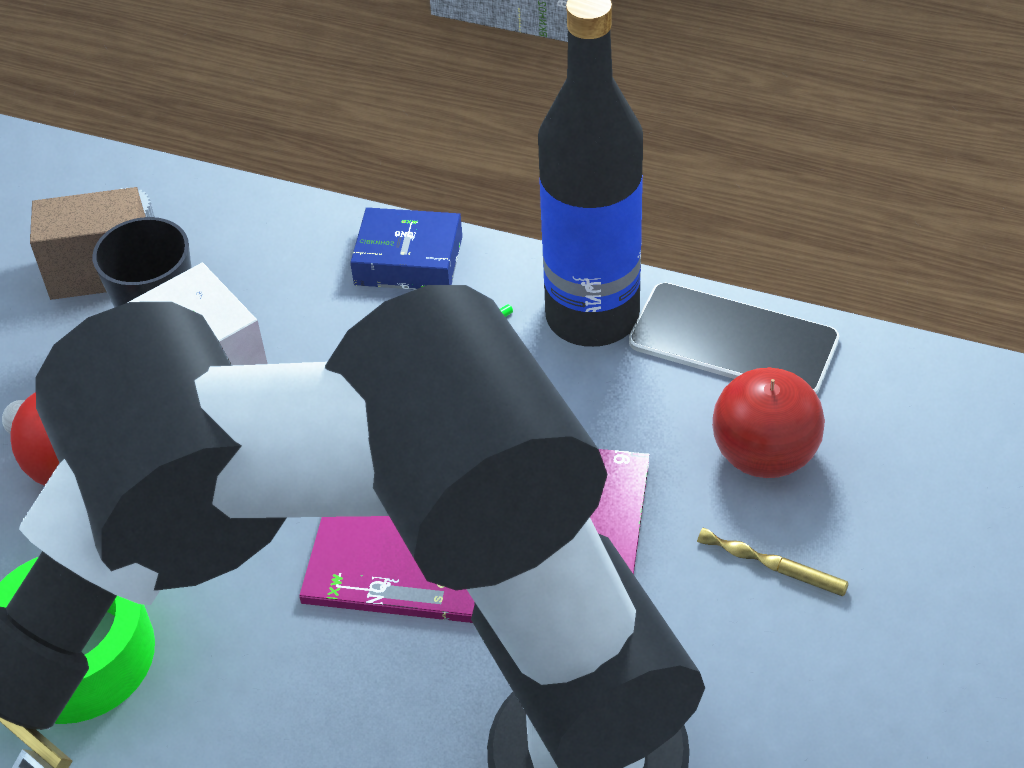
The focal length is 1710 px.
**please estimate depth for the phone @ (730, 335)
Answer in m. Leave out the unit.**
1.34

**Guess how far pixel (274, 585) is from the lens. Answer in m. Leave out the unit.**
1.22

**What's the distance to the bottle @ (591, 191) from the camera position, in m? Leave out the unit.**
1.23

**In terms of depth, which comes first from the camera: pixel (377, 194) or the box @ (406, 248)?**
box @ (406, 248)

**Find the depth of pixel (517, 90). Answer in m. Leave out the unit.**
2.76

